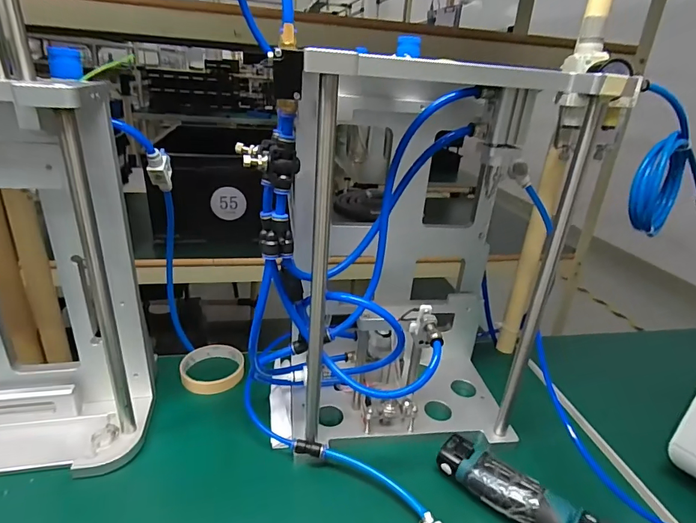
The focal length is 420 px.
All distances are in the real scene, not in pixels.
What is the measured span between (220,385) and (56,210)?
280 mm

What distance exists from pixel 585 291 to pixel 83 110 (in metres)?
2.497

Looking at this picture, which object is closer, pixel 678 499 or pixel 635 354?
pixel 678 499

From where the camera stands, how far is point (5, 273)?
20.01 inches

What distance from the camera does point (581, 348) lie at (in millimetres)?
623

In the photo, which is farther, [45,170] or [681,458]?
[681,458]

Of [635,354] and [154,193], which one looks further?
[154,193]

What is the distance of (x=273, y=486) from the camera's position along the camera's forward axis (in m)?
0.454

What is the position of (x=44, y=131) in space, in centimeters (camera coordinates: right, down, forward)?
(-25.3, -10.8, 35.2)

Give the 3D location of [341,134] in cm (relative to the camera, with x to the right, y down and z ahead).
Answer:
(-0.8, -16.0, 53.5)

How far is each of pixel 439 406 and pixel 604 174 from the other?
986mm

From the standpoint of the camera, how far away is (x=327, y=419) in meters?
0.526

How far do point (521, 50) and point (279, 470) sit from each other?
35.33 inches

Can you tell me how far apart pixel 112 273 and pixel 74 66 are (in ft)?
0.663

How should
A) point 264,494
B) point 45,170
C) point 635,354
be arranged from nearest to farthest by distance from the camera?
point 45,170 < point 264,494 < point 635,354

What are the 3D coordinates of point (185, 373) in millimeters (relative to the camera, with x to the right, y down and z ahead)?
(-220, 151, 569)

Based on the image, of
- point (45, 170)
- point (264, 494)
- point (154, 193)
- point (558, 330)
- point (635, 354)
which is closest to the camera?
point (45, 170)

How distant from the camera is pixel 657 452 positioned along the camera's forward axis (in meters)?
0.496

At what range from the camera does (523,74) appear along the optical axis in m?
0.375

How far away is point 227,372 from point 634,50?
3.987 feet

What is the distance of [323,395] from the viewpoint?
54.3 centimetres

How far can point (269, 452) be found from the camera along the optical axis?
481 mm

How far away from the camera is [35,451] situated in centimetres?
45.1
